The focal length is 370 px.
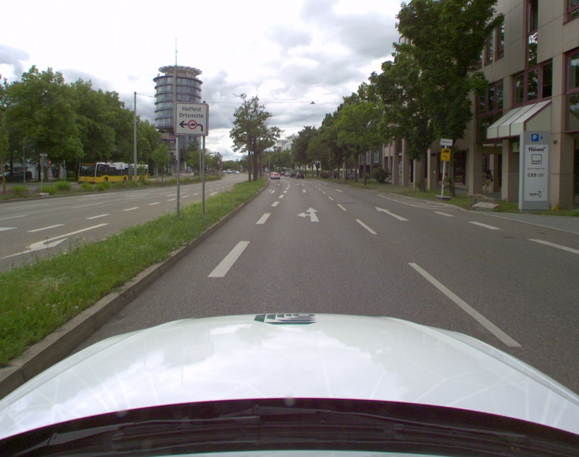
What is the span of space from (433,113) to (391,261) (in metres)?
16.6

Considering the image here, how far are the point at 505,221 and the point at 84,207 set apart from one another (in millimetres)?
17810

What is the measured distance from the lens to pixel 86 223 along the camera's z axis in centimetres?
1173

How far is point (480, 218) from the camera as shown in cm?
1221

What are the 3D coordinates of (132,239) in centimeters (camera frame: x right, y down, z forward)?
(-301, 19, 710)

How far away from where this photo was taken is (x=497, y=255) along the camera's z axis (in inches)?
273

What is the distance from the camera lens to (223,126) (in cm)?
1135

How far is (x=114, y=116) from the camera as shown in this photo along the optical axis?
58.8 meters

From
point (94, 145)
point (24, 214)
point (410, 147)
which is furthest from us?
point (94, 145)

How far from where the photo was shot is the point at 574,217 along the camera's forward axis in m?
12.4

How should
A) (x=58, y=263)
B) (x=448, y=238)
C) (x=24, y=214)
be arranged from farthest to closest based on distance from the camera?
1. (x=24, y=214)
2. (x=448, y=238)
3. (x=58, y=263)

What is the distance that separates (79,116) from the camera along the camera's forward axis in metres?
51.6

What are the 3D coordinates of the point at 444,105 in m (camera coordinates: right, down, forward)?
(8.35, -6.56, 19.50)

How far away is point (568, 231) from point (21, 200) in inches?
1046

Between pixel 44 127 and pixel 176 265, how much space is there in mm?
50922

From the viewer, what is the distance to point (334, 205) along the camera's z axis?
1736 cm

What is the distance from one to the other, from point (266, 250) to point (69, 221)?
842 cm

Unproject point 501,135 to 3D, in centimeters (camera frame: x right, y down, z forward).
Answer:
(1018, -446, 1766)

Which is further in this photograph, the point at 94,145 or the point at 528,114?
the point at 94,145

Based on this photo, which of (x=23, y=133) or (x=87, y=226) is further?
(x=23, y=133)

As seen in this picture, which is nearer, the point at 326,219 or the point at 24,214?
the point at 326,219

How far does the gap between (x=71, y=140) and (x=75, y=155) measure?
228 centimetres

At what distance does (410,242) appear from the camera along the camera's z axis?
27.4ft
